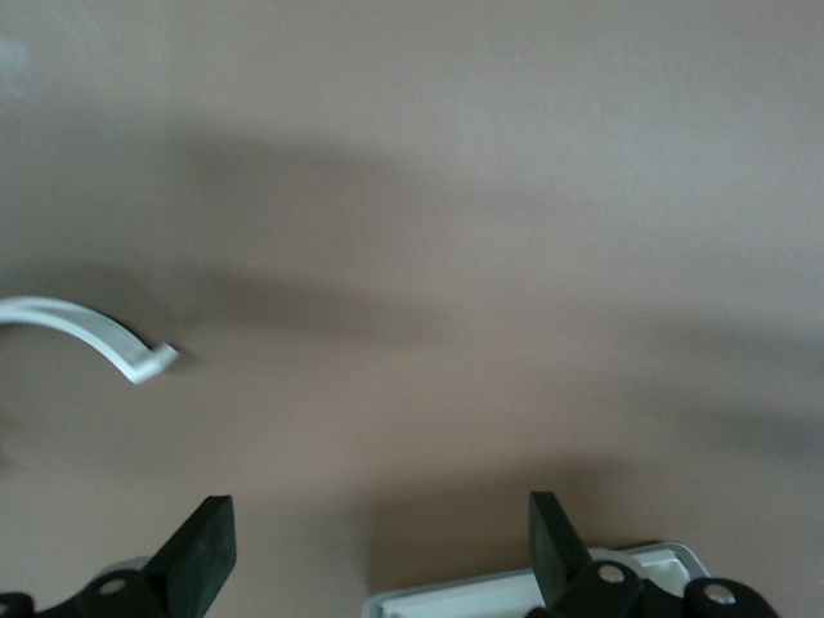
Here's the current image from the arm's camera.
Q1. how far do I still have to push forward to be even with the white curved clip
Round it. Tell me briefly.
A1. Approx. 0.17m.

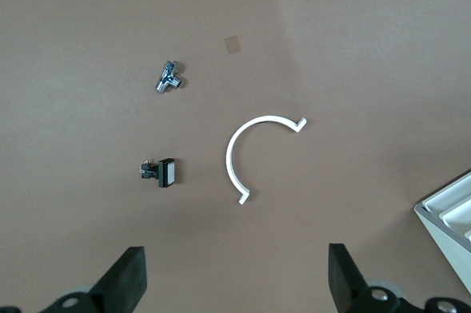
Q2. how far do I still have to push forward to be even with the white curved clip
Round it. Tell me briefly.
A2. Approx. 0.40m.

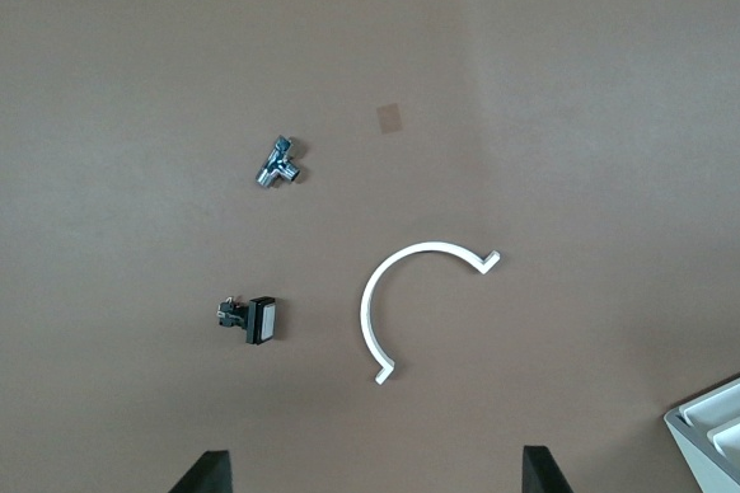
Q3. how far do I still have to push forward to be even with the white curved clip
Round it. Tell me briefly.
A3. Approx. 0.39m.

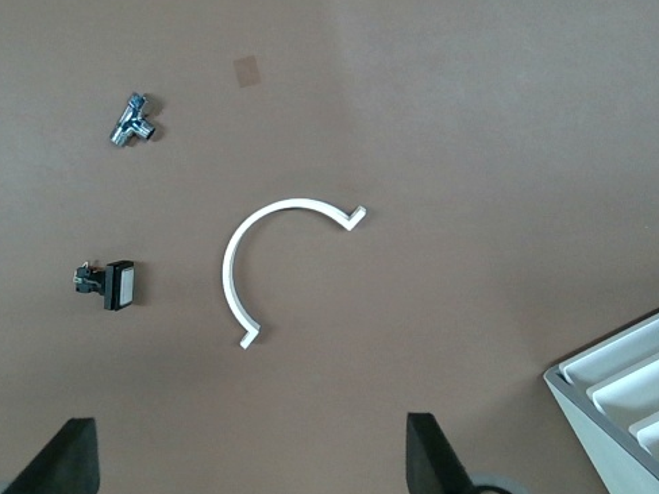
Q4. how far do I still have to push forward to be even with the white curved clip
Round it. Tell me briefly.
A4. Approx. 0.40m.

